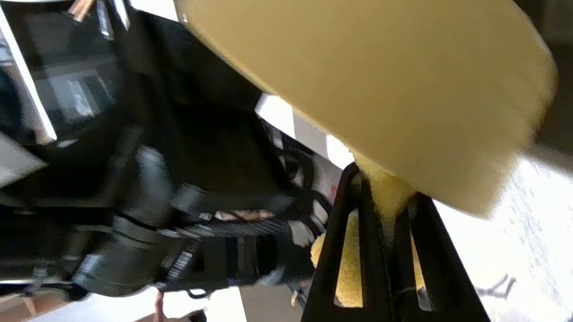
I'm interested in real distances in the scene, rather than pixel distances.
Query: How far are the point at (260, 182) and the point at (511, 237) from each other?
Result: 8.0 inches.
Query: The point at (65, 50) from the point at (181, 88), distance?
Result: 44.4 inches.
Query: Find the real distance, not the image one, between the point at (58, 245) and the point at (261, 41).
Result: 6.9 inches.
